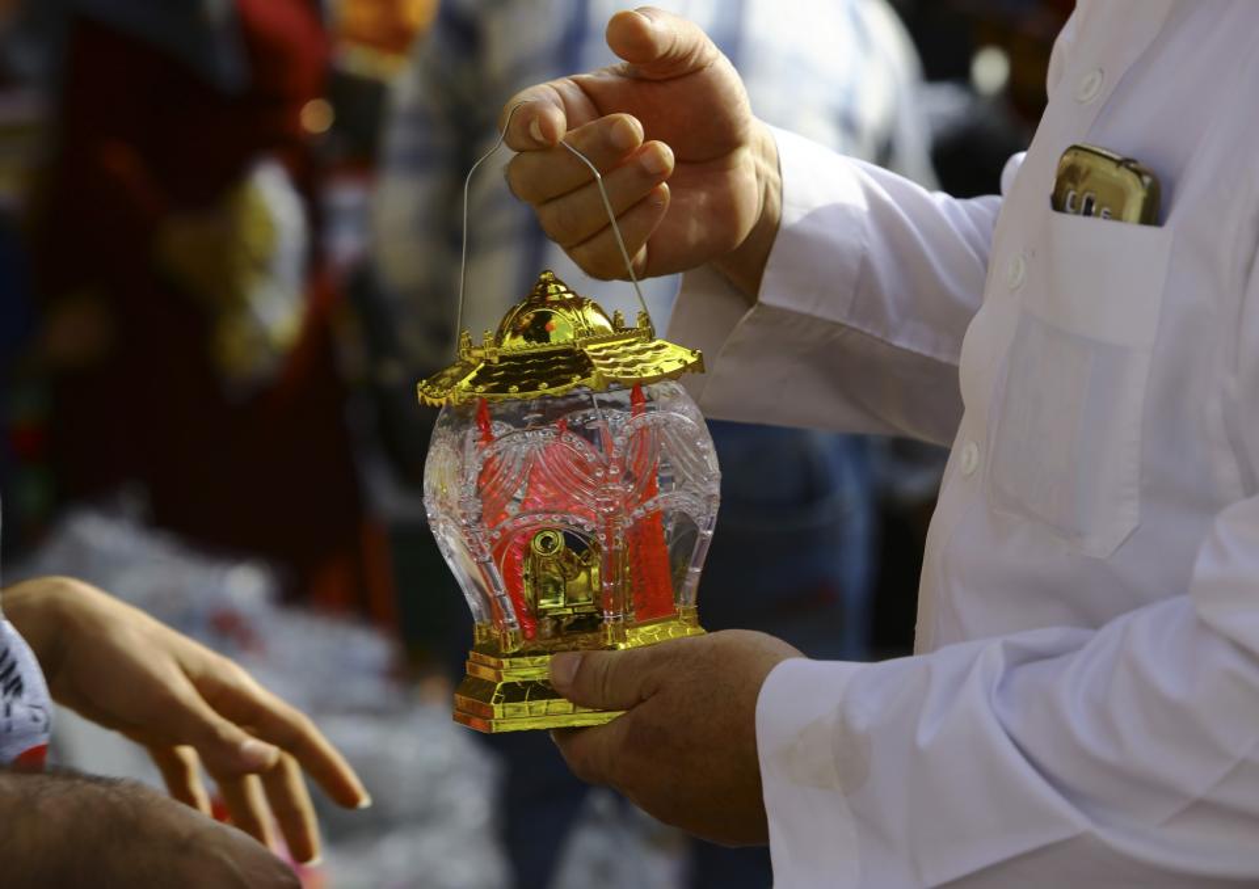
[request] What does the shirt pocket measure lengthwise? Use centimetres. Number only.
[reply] 14.4
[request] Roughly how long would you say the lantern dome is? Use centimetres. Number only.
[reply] 14.0
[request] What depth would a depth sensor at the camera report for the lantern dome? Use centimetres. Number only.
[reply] 132.0
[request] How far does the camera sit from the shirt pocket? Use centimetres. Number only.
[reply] 118.3
